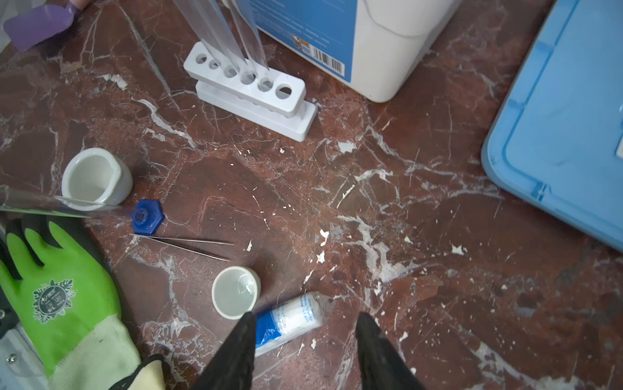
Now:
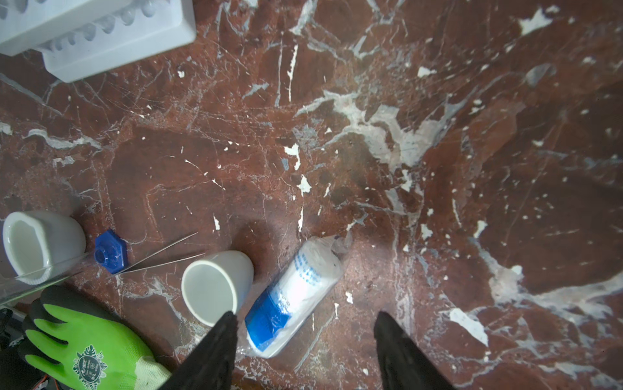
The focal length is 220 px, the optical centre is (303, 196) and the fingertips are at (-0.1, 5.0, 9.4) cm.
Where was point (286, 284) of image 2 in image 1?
[287, 311]
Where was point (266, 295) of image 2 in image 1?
[266, 312]
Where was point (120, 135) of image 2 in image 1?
[215, 151]
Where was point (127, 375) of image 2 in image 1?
[84, 324]
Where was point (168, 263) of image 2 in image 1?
[192, 251]
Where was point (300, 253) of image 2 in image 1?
[306, 297]
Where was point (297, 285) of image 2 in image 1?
[296, 316]
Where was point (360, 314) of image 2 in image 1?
[315, 359]
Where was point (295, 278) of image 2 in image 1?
[297, 311]
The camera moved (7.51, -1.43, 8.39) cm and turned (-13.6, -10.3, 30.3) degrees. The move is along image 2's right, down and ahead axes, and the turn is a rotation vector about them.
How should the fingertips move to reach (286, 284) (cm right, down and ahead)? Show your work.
In image 1: (287, 311)
Lens distortion: small
Without the rotation = (287, 311) rotated by (13.6, 10.3, -30.3) degrees = (368, 238)
Parallax in x = 368 - 286 = 82 px
Pixels from centre = 368 - 303 = 65 px
Depth = (focal length * move right - pixels from centre * move ahead) / parallax = (220 * 7.51 - 65 * 8.39) / 82 = (1652.2 - 545.35) / 82 = 1106.85 / 82 = 13.5 cm
Right of the camera ~ -1.1 cm
Down from the camera ~ 5.0 cm
From the fingertips = (right, down, depth) - fingertips = (-1.1, 5.0, 13.5) - (-0.1, 5.0, 9.4) = (-1.0, 0.0, 4.1) cm
If I closed now, would that point be between the fingertips? no
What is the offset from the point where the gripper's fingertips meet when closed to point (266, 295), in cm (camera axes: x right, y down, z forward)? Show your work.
In image 1: (266, 312)
Lens distortion: small
Without the rotation = (266, 312) rotated by (13.6, 10.3, -30.3) degrees = (351, 247)
Parallax in x = 351 - 266 = 85 px
Pixels from centre = 351 - 303 = 48 px
Depth = (focal length * move right - pixels from centre * move ahead) / parallax = (220 * 7.51 - 48 * 8.39) / 85 = (1652.2 - 402.72) / 85 = 1249.48 / 85 = 14.7 cm
Right of the camera ~ -2.5 cm
Down from the camera ~ 6.2 cm
From the fingertips = (right, down, depth) - fingertips = (-2.5, 6.2, 14.7) - (-0.1, 5.0, 9.4) = (-2.4, 1.2, 5.3) cm
If I closed now, would that point be between the fingertips? no
